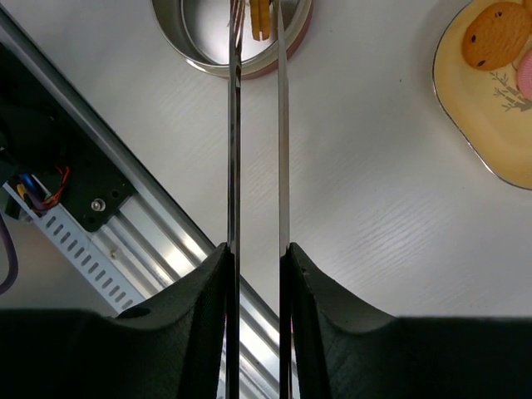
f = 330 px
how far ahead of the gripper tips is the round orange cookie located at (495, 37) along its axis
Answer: 14.9 cm
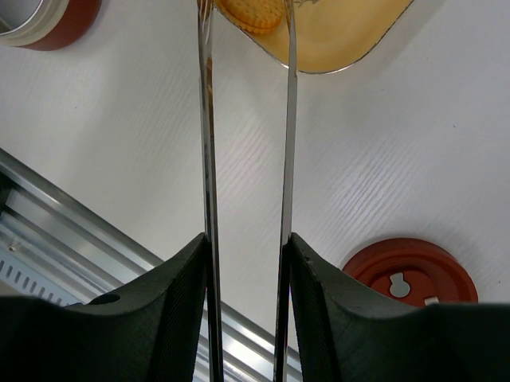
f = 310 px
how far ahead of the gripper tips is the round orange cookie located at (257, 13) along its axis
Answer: 14.8 cm
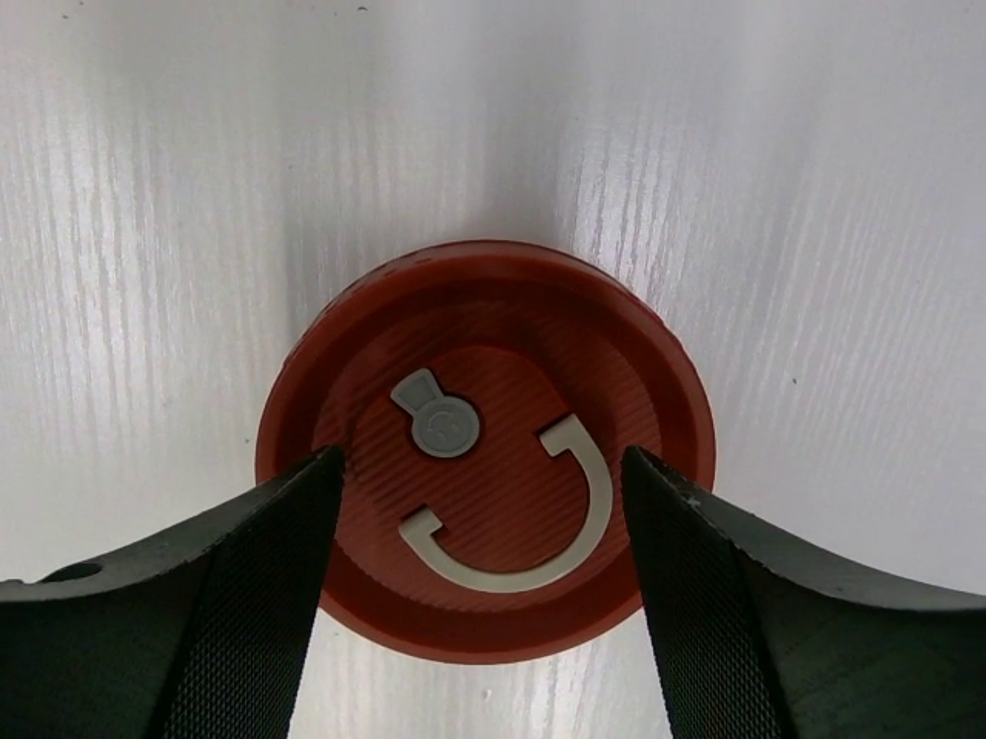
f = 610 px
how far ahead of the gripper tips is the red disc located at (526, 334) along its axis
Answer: 2.1 cm
